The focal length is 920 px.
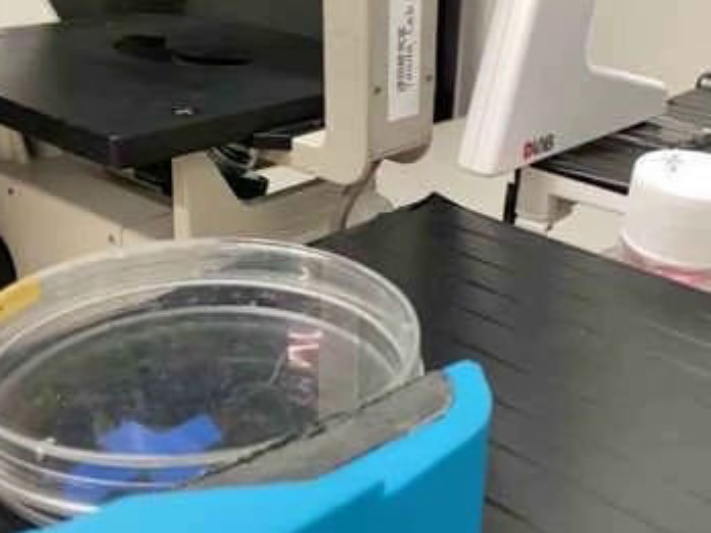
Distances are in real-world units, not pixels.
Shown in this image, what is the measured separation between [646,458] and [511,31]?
0.642 feet

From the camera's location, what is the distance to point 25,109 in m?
0.359

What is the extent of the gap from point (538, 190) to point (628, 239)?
9.1 centimetres

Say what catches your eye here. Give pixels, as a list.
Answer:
- clear round petri dish (305, 288)

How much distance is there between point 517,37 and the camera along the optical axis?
337mm

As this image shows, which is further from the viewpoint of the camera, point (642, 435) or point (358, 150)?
point (358, 150)

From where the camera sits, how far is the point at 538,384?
21.7cm

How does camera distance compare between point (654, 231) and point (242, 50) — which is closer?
point (654, 231)

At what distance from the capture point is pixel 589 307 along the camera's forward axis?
10.10 inches

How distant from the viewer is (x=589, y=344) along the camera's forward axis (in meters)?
0.236

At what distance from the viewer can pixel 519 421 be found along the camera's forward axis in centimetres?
20.2

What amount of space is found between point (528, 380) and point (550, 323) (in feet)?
0.106

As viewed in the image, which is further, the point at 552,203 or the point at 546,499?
the point at 552,203

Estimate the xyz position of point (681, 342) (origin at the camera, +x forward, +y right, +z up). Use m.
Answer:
(0.238, 0.087, -0.020)

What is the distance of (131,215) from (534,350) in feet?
0.782

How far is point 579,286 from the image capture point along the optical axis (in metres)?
0.270

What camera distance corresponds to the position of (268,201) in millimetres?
412

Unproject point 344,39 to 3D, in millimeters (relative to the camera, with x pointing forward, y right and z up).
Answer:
(329, -4, 80)
